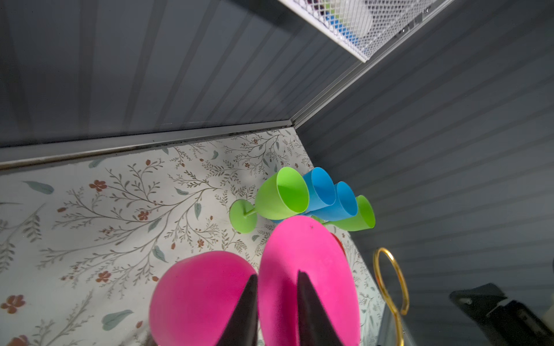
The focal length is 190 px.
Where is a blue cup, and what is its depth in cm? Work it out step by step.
Position in the image: (335, 209)
Opposite edges: (326, 220), (352, 191)
Apparent size = sqrt((352 - 326)^2 + (220 - 191)^2) = 39 px
Real size ≈ 10.0 cm
Depth = focal length * real size / apparent size = 190 * 10.0 / 39 = 48.7 cm
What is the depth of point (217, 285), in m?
0.148
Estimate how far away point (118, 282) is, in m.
0.274
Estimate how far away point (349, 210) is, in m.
0.488
